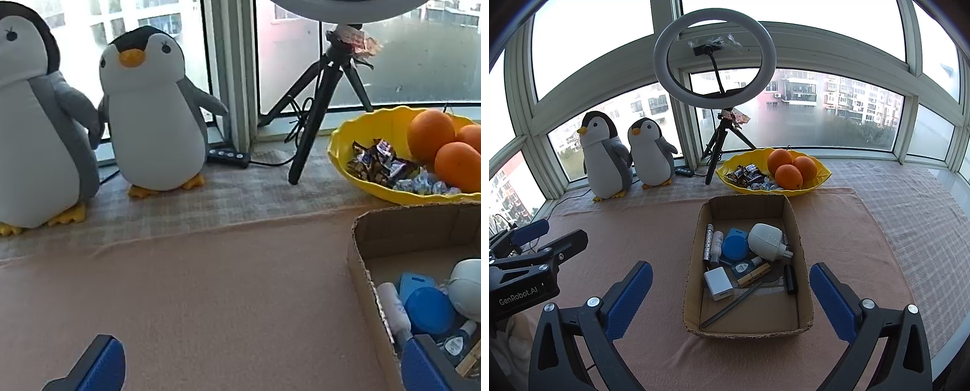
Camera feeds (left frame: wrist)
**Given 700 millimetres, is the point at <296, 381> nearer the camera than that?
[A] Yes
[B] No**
[A] Yes

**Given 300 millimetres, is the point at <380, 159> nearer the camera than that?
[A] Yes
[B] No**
[B] No

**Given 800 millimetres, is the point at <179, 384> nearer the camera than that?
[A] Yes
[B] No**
[A] Yes

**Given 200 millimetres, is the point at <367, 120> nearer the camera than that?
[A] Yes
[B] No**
[B] No

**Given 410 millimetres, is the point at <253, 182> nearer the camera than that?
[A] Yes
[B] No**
[B] No

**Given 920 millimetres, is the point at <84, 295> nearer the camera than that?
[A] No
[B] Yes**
[B] Yes

